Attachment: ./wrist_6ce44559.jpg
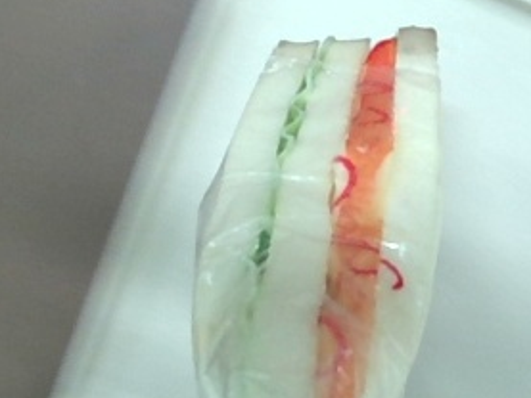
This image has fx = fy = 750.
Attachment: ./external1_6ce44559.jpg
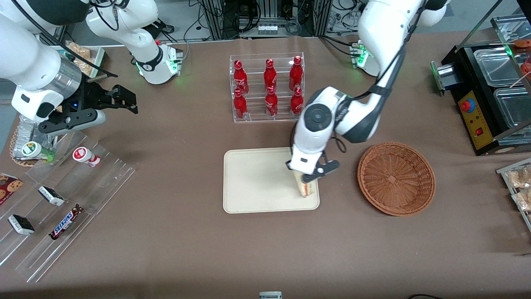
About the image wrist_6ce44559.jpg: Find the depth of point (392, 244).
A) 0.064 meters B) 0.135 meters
B

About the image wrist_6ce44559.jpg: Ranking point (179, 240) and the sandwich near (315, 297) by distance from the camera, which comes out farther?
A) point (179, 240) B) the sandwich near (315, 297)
A

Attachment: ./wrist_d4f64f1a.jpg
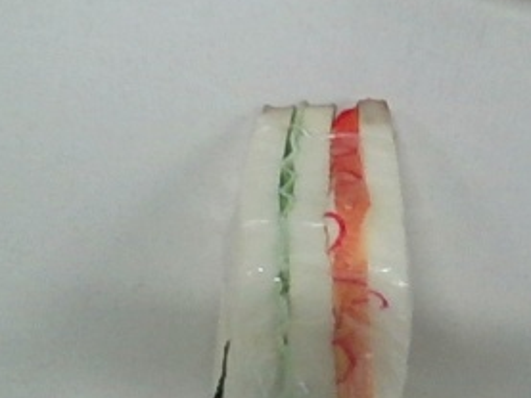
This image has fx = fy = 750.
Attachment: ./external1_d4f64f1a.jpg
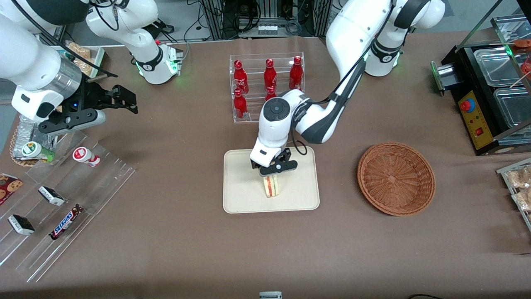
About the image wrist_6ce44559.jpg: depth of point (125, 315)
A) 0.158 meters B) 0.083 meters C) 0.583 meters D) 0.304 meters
D

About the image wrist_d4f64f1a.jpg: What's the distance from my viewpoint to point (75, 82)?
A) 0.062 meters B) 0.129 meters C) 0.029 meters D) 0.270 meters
D

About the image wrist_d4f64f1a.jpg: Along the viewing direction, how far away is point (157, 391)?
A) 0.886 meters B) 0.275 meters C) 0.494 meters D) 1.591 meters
B

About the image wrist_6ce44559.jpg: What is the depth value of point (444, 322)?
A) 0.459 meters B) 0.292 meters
B

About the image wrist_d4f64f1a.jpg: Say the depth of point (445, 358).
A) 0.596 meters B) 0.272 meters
B

